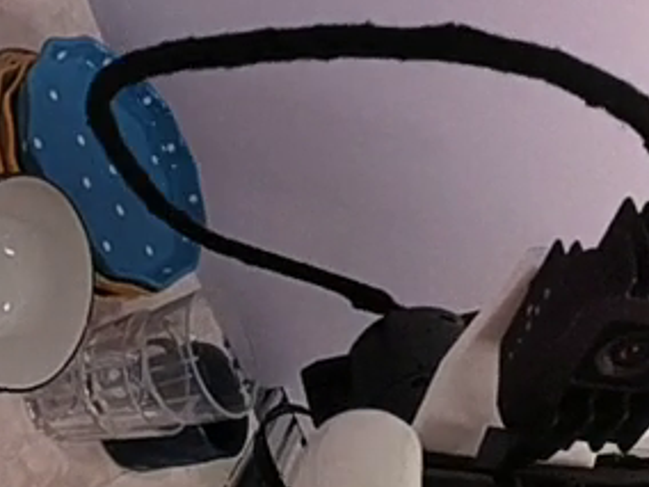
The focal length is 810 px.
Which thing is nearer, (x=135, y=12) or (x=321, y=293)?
(x=135, y=12)

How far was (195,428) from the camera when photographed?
547mm

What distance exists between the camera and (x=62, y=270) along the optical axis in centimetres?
43.9

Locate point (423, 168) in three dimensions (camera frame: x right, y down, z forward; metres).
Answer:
(0.100, -0.076, 0.810)

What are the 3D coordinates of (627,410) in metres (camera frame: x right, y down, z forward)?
(0.063, 0.036, 0.160)

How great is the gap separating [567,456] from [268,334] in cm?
72.5

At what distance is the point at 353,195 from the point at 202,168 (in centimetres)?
16.4

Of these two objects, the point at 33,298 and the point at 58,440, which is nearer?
the point at 33,298

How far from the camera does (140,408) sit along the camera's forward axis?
49.1cm

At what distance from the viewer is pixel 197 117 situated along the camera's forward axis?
84.1 cm

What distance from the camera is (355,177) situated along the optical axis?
827 millimetres

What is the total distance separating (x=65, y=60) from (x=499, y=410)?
473 millimetres

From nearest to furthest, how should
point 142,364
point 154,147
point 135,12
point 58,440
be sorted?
point 142,364 → point 58,440 → point 154,147 → point 135,12

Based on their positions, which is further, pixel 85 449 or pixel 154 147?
pixel 154 147

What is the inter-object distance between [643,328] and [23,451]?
0.45 m

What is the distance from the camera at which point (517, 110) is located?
776 mm

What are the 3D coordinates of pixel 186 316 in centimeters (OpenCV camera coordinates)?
(-8.8, 4.7, 50.9)

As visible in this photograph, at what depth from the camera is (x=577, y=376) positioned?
6.03 inches

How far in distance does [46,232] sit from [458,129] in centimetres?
47.5

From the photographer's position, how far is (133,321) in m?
0.51

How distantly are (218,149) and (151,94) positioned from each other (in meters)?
0.21

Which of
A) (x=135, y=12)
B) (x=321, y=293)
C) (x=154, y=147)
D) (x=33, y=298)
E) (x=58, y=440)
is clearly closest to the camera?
(x=33, y=298)

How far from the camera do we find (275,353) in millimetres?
919
